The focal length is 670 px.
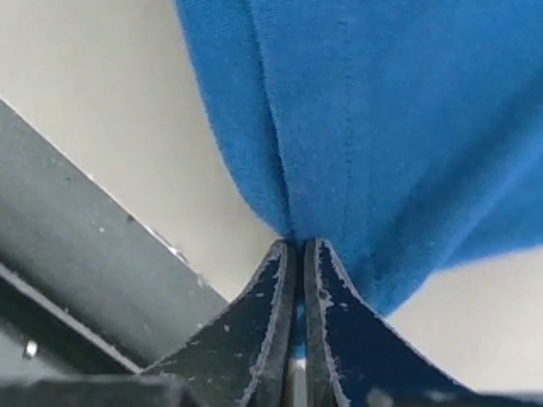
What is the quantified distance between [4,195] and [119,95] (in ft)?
0.12

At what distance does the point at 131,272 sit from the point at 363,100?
0.07m

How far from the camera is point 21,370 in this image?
0.552 ft

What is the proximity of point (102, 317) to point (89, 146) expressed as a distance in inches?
1.96

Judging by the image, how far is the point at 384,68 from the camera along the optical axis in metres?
0.14

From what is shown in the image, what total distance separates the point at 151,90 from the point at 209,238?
40mm

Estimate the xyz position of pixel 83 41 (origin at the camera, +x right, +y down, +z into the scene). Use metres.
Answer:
(-0.037, -0.033, 0.134)

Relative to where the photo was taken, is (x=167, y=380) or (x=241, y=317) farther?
(x=241, y=317)

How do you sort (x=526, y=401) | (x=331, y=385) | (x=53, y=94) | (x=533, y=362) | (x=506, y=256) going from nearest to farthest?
(x=526, y=401) → (x=331, y=385) → (x=53, y=94) → (x=506, y=256) → (x=533, y=362)

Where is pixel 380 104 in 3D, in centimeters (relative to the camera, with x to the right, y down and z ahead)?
(2.5, -2.2, 14.7)

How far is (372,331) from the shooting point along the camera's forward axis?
9.2cm

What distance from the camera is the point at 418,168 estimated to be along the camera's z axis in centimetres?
15.7

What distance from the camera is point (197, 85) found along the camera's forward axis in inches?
5.58

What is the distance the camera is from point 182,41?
13.7 centimetres

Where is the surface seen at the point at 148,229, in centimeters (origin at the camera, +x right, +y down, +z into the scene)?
(-2.8, 0.6, 15.7)

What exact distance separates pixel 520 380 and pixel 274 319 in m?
0.14

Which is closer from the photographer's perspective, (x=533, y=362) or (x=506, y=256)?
(x=506, y=256)

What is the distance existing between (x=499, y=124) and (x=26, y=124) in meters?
0.11

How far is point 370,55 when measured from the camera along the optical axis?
0.14 metres

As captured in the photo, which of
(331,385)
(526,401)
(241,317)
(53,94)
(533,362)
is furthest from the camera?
(533,362)

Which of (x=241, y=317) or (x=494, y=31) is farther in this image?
(x=494, y=31)

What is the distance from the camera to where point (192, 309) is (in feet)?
0.58

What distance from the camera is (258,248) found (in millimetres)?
166
